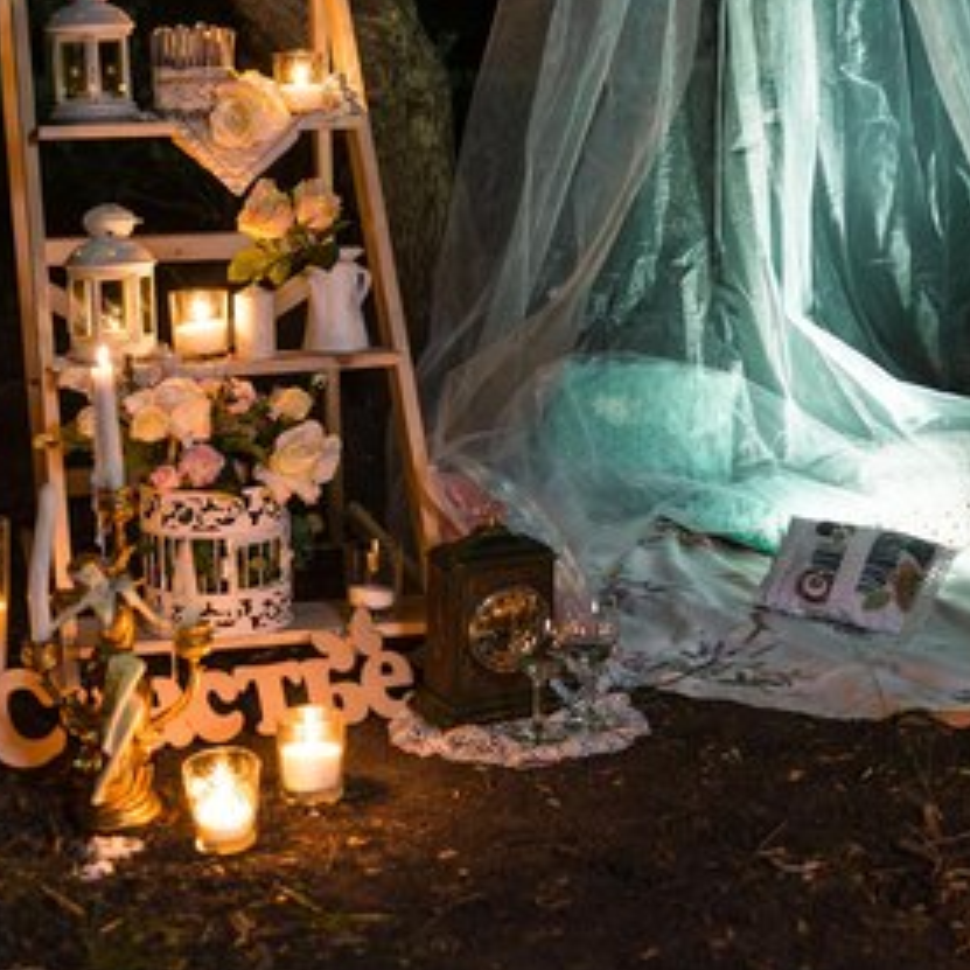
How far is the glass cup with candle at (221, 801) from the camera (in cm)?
375.2
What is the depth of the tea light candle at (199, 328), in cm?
467.6
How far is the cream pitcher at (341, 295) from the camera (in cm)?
471.9
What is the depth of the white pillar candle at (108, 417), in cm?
411.3
